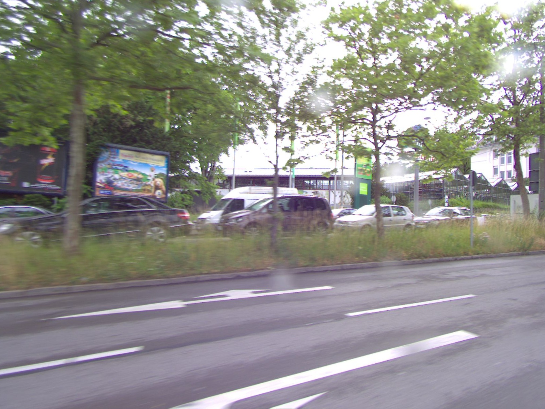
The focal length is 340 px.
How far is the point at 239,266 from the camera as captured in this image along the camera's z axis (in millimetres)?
8321

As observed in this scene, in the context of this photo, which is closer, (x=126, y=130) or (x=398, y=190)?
(x=126, y=130)

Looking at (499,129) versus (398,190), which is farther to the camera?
(398,190)

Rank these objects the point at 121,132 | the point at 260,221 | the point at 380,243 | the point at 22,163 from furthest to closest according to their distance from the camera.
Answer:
the point at 121,132 > the point at 22,163 > the point at 380,243 > the point at 260,221

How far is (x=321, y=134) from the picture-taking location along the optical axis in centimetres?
1164

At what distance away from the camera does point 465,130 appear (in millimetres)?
16983

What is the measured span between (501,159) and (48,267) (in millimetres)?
86166

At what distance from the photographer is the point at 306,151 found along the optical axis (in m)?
13.3

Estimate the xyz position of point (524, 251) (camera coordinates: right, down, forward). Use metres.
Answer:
(10.31, 1.83, 13.28)

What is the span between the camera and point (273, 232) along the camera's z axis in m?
9.64

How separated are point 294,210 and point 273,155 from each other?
201cm

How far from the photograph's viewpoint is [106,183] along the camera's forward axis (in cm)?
1845

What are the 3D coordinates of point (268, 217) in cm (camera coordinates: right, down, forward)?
(-13, 41, 1121)

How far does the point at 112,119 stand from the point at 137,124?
5.38 feet

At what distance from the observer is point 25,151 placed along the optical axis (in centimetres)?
1666

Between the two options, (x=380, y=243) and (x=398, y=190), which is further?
(x=398, y=190)

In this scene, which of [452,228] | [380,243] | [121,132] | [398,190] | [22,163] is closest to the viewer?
[380,243]

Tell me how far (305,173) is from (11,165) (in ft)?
149

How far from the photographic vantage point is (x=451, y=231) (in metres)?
13.4

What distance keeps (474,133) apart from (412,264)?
475 inches

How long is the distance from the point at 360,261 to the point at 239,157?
4478mm

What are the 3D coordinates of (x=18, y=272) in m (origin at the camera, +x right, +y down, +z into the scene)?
(-4.87, 1.26, 6.67)

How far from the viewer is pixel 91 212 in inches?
350
